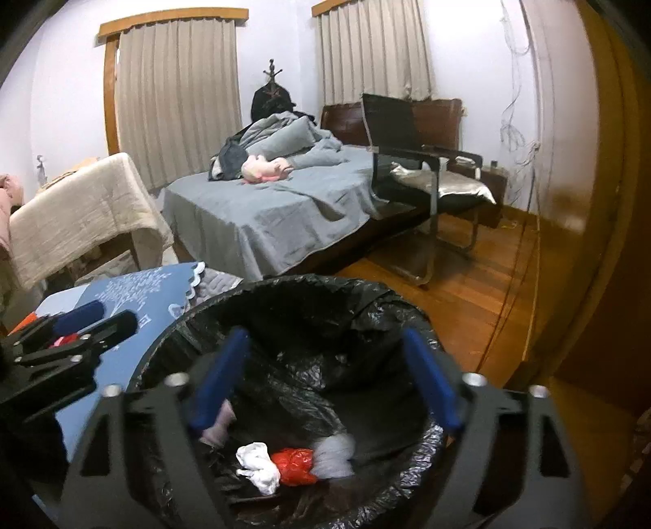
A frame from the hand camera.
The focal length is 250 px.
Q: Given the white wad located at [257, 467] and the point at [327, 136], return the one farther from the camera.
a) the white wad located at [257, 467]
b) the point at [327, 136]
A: b)
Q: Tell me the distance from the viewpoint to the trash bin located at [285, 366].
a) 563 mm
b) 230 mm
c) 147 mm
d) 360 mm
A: d)
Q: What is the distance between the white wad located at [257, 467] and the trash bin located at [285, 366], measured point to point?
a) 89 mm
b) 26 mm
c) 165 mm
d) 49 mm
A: c)
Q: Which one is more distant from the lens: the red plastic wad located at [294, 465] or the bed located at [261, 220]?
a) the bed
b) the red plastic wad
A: a)
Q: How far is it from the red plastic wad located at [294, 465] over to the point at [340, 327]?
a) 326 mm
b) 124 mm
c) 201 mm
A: c)
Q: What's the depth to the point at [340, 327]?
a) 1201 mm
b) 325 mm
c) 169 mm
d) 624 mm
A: b)
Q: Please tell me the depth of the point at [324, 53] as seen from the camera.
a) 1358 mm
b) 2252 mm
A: b)
